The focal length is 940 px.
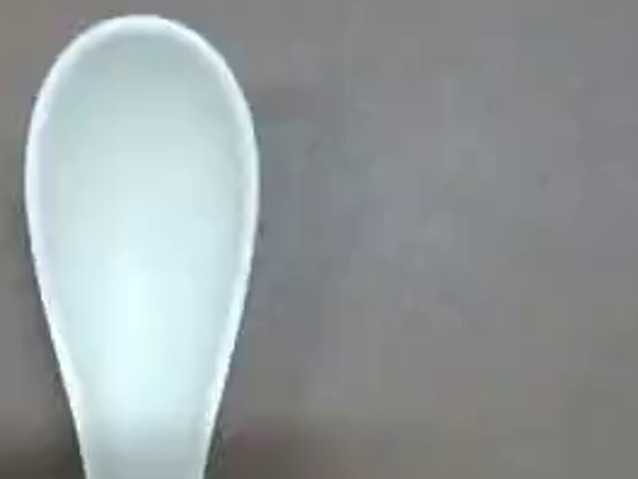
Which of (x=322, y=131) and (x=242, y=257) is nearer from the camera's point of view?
(x=242, y=257)

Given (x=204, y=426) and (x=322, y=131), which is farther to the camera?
(x=322, y=131)

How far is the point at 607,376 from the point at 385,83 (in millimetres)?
65

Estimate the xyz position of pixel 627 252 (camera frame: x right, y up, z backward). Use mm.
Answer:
(54, -3, -173)

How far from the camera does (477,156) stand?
17.2 cm

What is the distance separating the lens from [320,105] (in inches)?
6.67

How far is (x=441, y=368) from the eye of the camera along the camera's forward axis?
0.167m

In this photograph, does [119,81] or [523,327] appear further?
[523,327]

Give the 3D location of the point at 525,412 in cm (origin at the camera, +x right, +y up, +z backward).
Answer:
(3.6, -3.1, -16.8)

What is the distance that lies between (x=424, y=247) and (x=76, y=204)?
63 mm

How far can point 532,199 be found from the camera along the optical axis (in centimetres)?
17.2

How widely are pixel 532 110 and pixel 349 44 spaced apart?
35 mm

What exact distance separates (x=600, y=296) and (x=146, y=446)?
0.280ft

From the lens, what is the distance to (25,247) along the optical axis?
16.0 cm

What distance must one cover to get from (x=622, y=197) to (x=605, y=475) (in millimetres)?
49

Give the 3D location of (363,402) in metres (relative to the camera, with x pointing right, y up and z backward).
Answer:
(0.008, -0.029, -0.164)

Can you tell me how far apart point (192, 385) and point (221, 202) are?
2.8 cm

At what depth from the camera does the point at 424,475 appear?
0.164 m

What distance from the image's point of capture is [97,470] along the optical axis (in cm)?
13.6

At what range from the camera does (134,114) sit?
140mm

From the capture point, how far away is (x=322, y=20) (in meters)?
0.171
